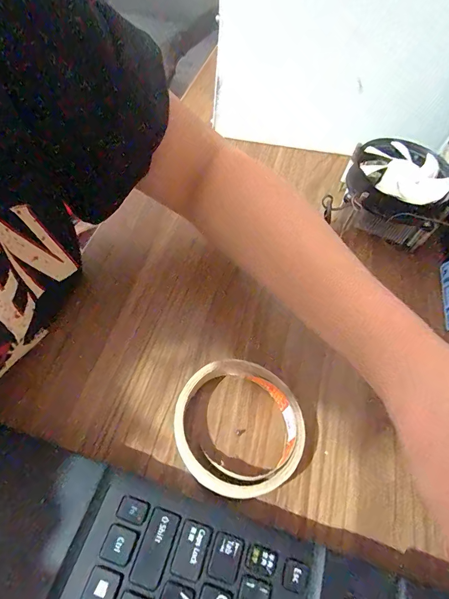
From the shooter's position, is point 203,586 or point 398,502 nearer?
point 203,586

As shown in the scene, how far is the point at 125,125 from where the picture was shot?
22.9cm

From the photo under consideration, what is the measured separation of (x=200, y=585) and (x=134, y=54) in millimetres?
298

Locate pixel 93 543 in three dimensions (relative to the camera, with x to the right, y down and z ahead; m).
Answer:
(-0.071, 0.132, 0.186)

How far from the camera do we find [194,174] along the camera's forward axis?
0.872ft

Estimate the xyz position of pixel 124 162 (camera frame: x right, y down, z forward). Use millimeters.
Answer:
(-71, -97, 244)

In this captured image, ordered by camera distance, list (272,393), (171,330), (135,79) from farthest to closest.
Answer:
1. (171,330)
2. (272,393)
3. (135,79)

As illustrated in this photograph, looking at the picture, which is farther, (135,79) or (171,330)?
(171,330)

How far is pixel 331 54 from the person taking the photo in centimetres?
45.6

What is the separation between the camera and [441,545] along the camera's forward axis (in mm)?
223

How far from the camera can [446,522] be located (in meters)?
0.120

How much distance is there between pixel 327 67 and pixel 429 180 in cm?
26.8

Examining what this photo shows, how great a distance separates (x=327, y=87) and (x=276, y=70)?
0.092 m

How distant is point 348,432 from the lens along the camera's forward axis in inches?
9.93

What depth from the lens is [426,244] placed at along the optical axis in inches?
12.80

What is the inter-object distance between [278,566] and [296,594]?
0.015 meters

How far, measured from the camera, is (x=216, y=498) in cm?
22.1

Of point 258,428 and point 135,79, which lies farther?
point 258,428

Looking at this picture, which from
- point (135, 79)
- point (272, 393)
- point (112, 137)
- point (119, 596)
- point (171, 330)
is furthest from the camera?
point (171, 330)

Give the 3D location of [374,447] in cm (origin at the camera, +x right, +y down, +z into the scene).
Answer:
(10.8, 10.7, 24.9)

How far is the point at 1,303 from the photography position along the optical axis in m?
0.198

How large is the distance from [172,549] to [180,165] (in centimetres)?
25.3

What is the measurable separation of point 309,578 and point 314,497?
0.051 metres
